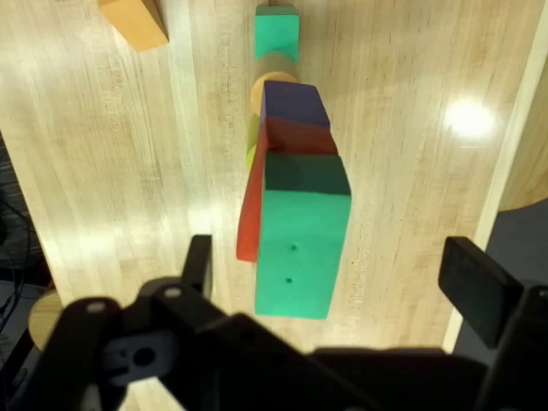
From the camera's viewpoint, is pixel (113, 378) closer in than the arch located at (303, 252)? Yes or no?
yes

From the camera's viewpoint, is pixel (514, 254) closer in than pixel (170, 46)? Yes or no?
no

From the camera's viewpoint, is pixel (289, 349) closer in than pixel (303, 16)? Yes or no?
yes

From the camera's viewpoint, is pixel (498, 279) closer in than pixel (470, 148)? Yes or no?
yes

